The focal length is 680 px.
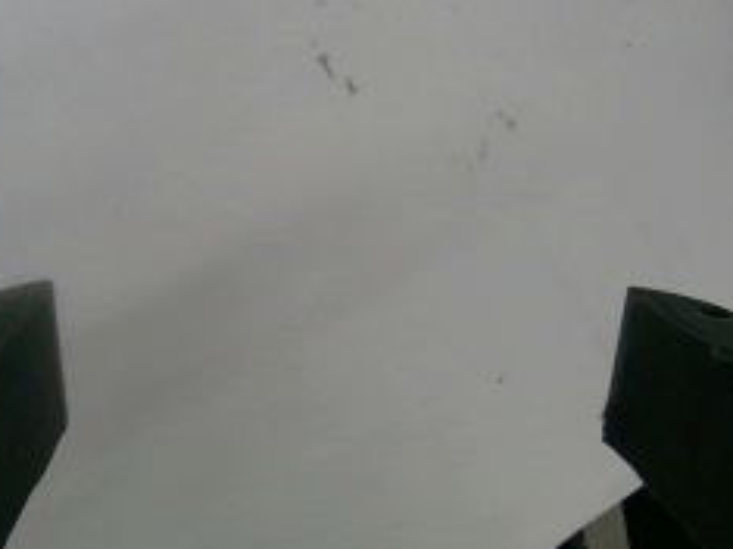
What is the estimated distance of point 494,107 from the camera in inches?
8.63

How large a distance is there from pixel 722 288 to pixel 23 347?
0.229m

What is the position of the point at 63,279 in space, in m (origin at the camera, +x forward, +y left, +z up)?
(0.172, 0.081, -0.001)

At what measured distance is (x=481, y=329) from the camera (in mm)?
214

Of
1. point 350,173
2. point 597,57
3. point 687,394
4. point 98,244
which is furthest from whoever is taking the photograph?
point 597,57

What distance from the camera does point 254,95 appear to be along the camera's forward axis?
19.3cm

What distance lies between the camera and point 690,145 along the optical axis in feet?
0.800

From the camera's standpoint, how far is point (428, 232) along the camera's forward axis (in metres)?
0.209

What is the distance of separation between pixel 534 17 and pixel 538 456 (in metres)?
0.139

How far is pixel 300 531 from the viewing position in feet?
0.626

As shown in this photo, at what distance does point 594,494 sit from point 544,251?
0.078 metres

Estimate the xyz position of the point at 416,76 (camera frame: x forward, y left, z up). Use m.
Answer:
(0.211, -0.014, 0.060)

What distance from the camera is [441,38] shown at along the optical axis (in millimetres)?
214

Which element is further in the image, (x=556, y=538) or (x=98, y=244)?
(x=556, y=538)

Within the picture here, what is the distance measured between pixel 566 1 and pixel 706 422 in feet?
0.597

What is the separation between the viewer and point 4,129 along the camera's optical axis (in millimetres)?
169

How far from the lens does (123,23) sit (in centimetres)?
18.1

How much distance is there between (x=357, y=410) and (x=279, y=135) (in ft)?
0.271

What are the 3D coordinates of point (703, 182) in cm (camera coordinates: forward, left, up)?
(24.5, -11.1, 3.1)

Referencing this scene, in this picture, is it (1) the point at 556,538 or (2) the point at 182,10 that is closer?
(2) the point at 182,10

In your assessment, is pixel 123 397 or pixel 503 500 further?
pixel 503 500

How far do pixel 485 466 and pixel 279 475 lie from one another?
6.4cm

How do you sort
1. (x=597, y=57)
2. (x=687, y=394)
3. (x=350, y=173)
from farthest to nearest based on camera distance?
(x=597, y=57)
(x=350, y=173)
(x=687, y=394)
